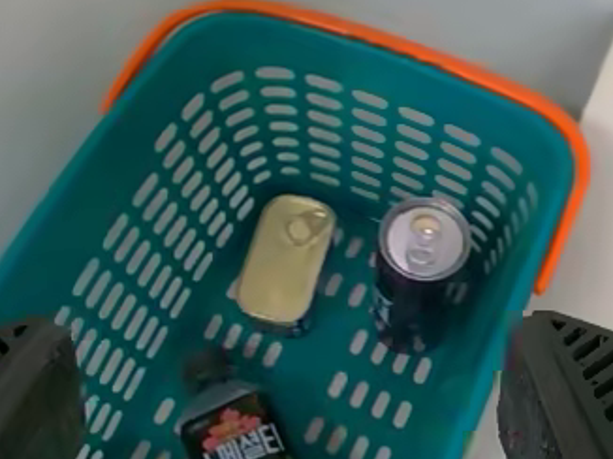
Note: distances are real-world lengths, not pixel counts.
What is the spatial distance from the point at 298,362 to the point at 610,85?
30.0 cm

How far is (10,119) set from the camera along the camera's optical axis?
0.56 m

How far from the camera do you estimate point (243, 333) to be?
579 mm

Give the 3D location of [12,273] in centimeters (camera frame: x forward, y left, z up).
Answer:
(39.4, 15.5, -2.4)

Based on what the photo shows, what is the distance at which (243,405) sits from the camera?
0.48 m

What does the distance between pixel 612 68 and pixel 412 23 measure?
0.20 meters

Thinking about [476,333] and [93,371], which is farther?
[93,371]

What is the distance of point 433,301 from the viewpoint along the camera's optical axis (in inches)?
17.72

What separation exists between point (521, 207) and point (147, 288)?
260mm

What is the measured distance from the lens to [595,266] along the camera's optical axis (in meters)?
0.43

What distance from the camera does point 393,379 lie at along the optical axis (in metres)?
0.55

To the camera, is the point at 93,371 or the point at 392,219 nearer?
the point at 392,219

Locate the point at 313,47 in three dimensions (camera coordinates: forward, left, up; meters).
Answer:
(0.487, -0.005, 0.118)

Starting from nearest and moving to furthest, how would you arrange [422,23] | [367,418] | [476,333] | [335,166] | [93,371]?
[476,333] < [93,371] < [367,418] < [335,166] < [422,23]

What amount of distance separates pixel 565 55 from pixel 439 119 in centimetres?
17.0

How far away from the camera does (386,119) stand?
1.685 ft

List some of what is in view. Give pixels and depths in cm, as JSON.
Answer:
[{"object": "basket", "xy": [25, 253], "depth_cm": 39.8}]

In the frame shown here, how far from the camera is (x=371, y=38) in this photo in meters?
0.47
